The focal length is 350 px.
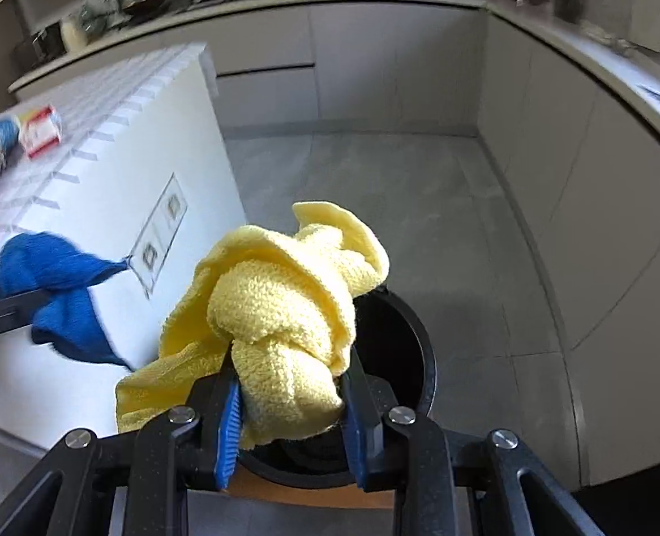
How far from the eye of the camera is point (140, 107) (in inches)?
14.28

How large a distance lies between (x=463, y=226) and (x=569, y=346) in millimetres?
649

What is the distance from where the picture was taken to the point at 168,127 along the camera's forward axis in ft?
1.503

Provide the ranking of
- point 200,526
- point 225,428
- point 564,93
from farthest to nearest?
point 564,93, point 200,526, point 225,428

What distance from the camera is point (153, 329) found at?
1.483ft

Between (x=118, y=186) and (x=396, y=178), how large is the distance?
53.59 inches

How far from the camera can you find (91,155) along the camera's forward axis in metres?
0.288

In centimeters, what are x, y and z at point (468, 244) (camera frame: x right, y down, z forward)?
(55.0, -8.7, 129.0)

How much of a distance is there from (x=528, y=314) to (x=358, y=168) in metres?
1.009

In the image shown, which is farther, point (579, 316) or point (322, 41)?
point (322, 41)

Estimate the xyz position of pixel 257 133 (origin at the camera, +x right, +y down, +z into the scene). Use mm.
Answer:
(-400, -766, 1833)

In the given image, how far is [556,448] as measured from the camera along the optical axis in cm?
78.6

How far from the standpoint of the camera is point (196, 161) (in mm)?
581

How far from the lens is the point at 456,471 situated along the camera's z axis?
0.066 m

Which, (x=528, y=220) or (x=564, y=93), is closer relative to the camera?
(x=564, y=93)

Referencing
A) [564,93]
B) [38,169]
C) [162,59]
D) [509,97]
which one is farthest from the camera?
[509,97]

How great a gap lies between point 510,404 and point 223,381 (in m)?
1.074

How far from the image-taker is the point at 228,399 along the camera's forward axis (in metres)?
0.080

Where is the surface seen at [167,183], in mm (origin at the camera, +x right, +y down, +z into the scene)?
(-248, -131, 480)

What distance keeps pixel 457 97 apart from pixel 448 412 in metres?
1.493

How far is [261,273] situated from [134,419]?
7.4cm

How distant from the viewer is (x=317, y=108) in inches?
66.93

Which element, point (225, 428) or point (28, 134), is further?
point (28, 134)
